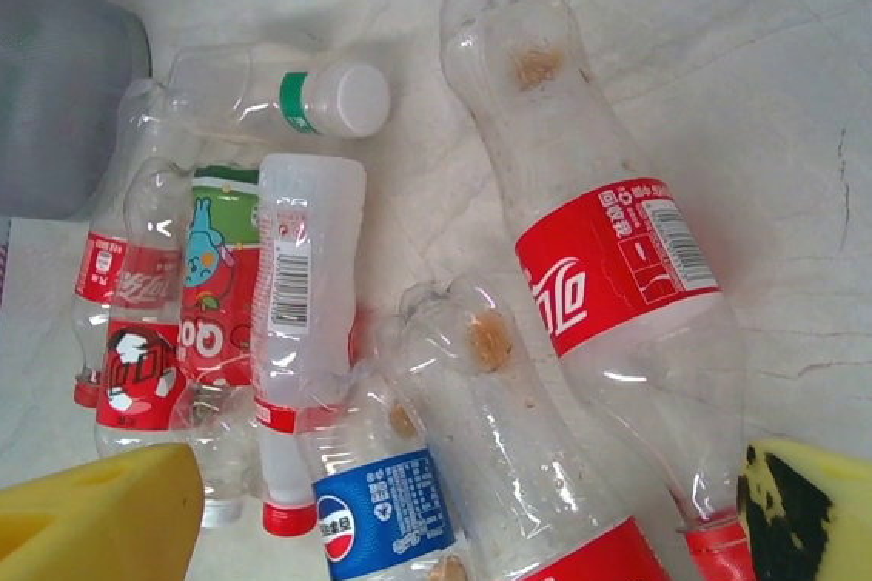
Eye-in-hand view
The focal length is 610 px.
<question>20 centimetres forward along the gripper axis — would that still leave it short of the bottles @ (612,275)? Reply YES or NO.</question>
<answer>NO.</answer>
<question>For the bottles @ (612,275), what's the left/right correction for the gripper, in centimetres?</question>
<answer>right: 5</answer>
